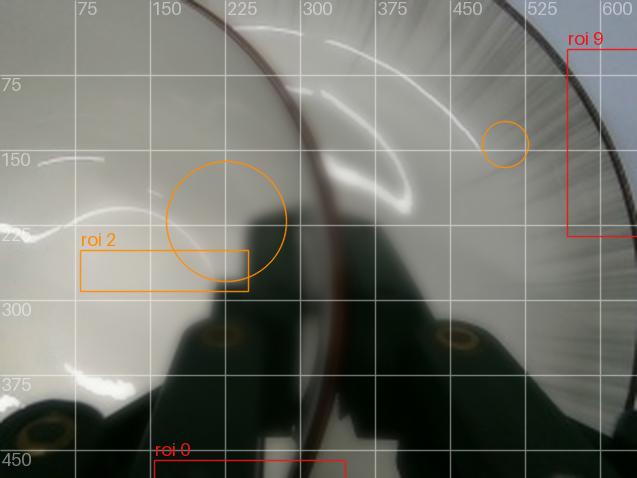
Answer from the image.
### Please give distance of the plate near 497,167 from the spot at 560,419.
~8.8cm

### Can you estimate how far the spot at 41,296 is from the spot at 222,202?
~6.4cm

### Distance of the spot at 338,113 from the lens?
~14.7cm

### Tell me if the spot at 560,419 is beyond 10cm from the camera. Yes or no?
No

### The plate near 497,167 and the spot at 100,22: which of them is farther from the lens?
The plate near 497,167

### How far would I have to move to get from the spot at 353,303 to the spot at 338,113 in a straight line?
~8.0cm

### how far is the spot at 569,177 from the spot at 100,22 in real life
~10.7cm

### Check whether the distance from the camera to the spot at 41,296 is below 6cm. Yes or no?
No

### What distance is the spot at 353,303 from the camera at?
~8.1cm

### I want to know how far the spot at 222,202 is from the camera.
~13.9cm

